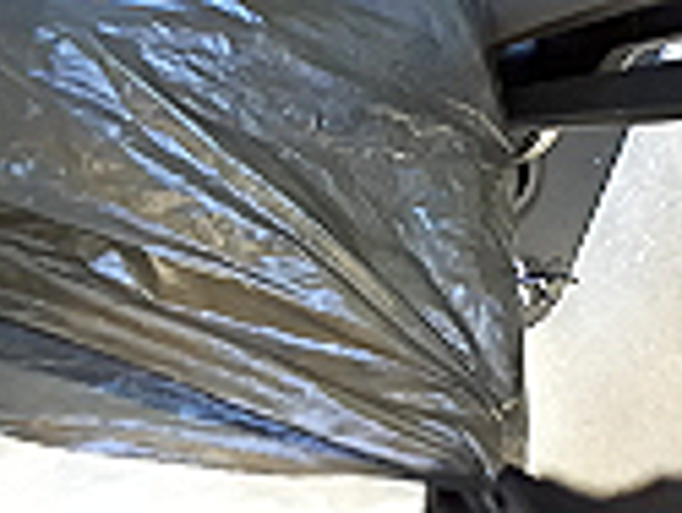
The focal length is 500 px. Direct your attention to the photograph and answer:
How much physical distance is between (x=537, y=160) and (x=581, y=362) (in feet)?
2.356

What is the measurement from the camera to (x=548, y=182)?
0.516 metres

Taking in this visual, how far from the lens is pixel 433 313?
0.447ft

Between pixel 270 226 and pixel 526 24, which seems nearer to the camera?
pixel 270 226

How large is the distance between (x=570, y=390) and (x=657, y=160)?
52.7 centimetres

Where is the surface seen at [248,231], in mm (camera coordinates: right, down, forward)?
(-23, -6, 127)

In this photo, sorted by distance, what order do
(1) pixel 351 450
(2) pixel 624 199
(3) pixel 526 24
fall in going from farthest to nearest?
(2) pixel 624 199
(3) pixel 526 24
(1) pixel 351 450

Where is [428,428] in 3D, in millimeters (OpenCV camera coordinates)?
(23, 45, 127)

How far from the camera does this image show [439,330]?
0.135 meters

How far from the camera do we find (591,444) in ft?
3.670

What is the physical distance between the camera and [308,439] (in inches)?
4.98

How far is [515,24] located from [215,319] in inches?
6.12

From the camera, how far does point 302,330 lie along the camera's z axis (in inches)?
4.97

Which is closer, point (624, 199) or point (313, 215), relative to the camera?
point (313, 215)

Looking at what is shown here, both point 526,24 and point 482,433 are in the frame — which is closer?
point 482,433

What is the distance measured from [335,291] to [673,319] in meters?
1.277

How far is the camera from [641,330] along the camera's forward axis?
1089 millimetres

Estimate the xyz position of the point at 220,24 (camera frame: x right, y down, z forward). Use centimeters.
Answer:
(-3.0, -5.9, 12.9)

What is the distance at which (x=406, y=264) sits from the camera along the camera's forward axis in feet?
0.453

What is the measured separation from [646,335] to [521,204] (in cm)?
83.3

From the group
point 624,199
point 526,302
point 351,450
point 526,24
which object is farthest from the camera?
point 624,199

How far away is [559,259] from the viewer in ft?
1.753

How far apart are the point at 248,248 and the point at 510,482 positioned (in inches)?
3.26
